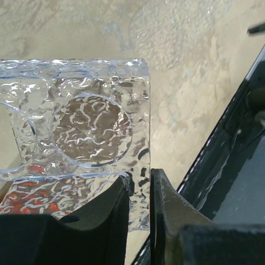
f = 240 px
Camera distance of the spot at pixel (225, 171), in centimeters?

49.8 centimeters

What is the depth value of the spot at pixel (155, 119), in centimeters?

44.2 centimeters

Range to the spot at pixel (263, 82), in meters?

0.528 meters

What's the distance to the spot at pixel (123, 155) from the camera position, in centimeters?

11.9 centimeters

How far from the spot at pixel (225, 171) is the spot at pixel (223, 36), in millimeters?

290 millimeters

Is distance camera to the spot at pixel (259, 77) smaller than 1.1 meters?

yes

